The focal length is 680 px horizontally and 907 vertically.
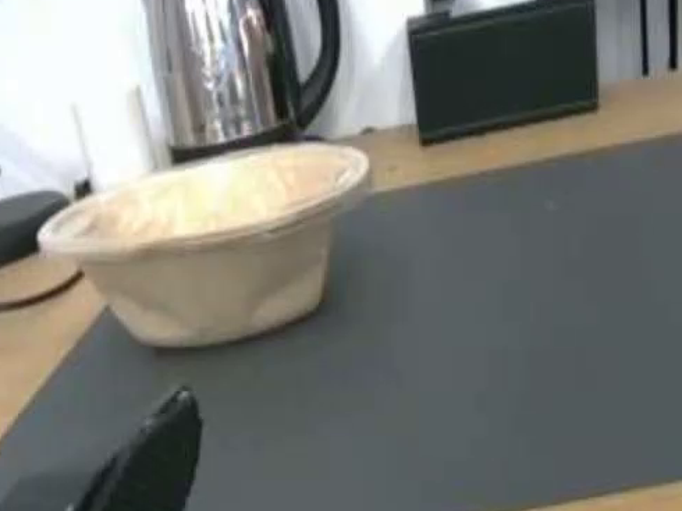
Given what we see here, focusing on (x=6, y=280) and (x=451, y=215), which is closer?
(x=451, y=215)

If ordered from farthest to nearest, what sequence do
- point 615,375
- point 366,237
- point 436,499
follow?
point 366,237, point 615,375, point 436,499

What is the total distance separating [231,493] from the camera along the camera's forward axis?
293mm

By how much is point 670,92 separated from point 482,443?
1.871 feet

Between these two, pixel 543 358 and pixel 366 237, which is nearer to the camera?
pixel 543 358

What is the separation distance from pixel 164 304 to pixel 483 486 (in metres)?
0.22

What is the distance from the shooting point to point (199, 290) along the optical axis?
0.39 metres

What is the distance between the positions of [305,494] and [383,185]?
38.5 centimetres

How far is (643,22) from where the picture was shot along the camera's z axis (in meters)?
2.54

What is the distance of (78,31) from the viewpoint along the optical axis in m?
0.86

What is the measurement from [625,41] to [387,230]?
102.23 inches

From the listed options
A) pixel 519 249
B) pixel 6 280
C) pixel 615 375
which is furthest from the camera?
pixel 6 280

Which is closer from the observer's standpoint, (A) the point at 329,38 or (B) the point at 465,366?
(B) the point at 465,366

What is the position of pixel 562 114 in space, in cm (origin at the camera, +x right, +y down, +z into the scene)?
(24.2, -11.4, 72.5)

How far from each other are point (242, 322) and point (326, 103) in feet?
1.58

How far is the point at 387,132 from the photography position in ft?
2.71

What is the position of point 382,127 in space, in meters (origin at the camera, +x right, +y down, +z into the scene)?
(0.055, -0.118, 0.858)

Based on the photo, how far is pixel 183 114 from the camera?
0.73 meters

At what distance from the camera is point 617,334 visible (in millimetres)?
325

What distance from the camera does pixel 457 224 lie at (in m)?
0.51

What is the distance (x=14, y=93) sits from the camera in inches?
35.02

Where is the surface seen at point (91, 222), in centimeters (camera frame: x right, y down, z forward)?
(-16.1, -1.5, 46.8)

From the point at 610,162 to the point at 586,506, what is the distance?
1.222 ft
